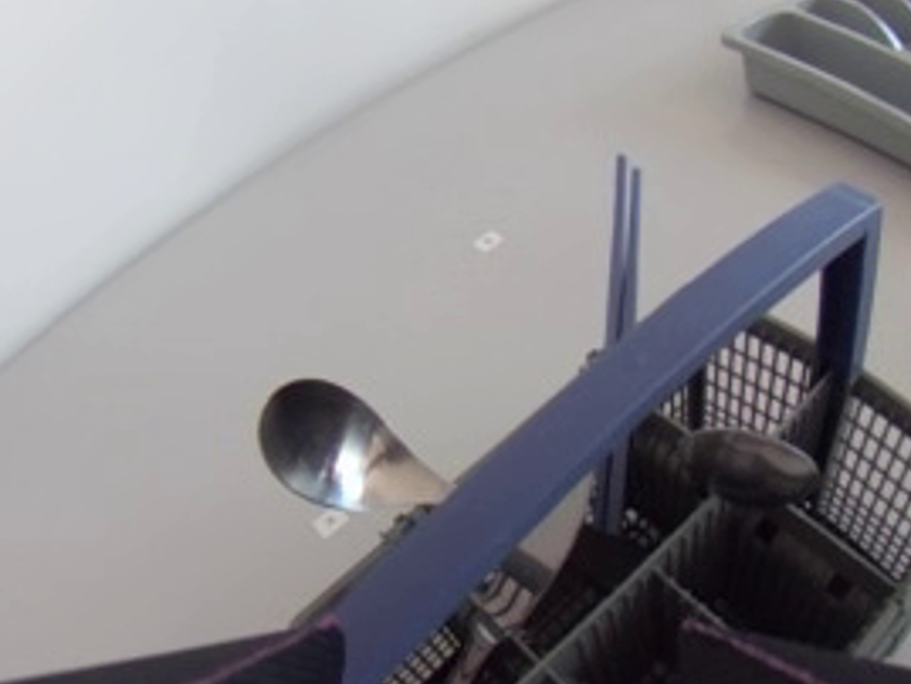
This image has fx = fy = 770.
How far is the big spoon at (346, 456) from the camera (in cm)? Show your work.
Real size ≈ 3.7 cm
Edge pixels: (306, 499), (381, 421)
Size in the image = √((381 − 306)² + (499 − 421)²) = 108 px
Distance = focal length × real size / size in the image = 770 × 3.7 / 108 = 26.4 cm
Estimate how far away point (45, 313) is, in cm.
60.5
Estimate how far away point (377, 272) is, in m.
0.542
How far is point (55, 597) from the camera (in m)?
0.435
